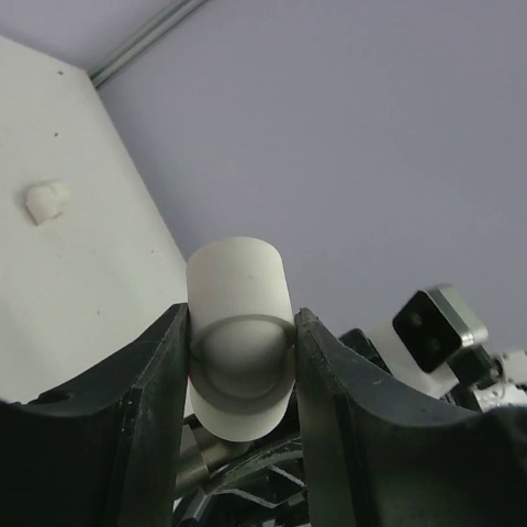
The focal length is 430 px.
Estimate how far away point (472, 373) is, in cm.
24.2
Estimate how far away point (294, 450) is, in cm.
22.0
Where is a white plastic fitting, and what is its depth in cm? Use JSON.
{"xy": [243, 326], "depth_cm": 12.3}
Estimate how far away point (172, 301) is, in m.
0.729
